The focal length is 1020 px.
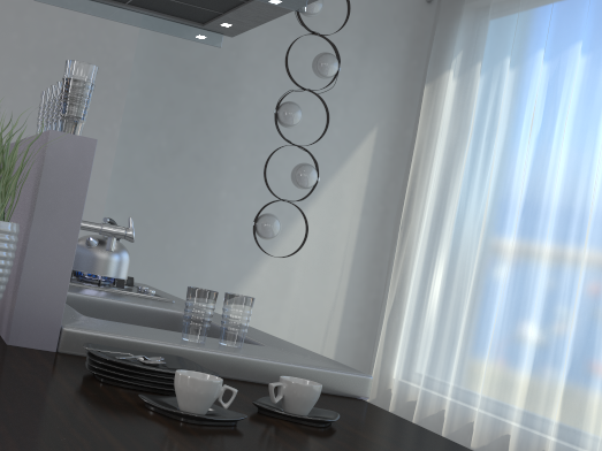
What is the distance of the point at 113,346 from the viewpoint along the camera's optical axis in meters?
2.11

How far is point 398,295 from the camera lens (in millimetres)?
6752

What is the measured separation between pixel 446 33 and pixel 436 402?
2.41 metres

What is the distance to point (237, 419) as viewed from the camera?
1617 millimetres

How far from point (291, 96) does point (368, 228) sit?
106 centimetres

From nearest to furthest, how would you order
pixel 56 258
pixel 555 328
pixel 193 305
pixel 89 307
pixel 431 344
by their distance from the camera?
pixel 56 258 → pixel 193 305 → pixel 89 307 → pixel 555 328 → pixel 431 344

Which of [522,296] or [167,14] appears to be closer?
[167,14]

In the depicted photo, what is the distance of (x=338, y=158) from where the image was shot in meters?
6.95

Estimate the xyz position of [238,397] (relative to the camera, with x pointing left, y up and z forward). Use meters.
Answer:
(0.12, -0.33, 1.96)

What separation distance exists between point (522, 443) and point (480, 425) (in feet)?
1.23

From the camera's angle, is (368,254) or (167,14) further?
(368,254)

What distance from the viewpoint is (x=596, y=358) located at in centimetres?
494

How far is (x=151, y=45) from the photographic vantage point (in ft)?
21.1

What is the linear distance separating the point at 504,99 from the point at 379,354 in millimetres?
1875

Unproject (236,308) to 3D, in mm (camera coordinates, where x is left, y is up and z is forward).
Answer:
(148, -190, 2328)

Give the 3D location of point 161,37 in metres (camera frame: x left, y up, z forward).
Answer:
(0.89, 1.20, 6.45)

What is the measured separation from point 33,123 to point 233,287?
6.34 feet

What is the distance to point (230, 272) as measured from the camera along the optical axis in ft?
22.0

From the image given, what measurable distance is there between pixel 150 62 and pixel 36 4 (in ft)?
3.99

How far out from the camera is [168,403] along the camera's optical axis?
1.65 meters

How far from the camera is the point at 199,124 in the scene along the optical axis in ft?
21.6

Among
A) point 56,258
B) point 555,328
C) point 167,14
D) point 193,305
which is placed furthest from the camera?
point 555,328
